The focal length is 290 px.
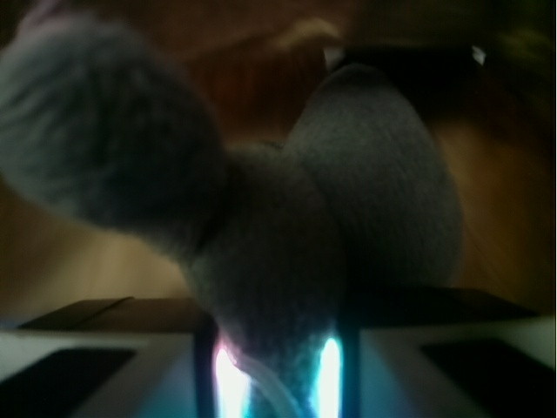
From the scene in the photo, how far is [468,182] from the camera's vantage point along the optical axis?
0.090 metres

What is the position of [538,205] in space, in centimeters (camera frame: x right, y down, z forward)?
(8.7, -0.2, 8.3)

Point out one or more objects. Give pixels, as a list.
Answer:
- gray animal [287,245]

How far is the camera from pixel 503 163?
0.283 feet

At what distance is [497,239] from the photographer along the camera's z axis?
0.294 feet

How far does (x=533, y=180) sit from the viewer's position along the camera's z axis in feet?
0.270

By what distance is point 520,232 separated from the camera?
0.088m

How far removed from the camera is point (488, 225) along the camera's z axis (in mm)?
90

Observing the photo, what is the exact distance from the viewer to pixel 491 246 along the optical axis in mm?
90

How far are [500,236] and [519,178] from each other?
0.77 inches

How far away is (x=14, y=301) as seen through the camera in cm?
9.0

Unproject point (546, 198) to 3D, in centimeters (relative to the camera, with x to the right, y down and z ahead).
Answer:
(8.9, -0.5, 8.1)
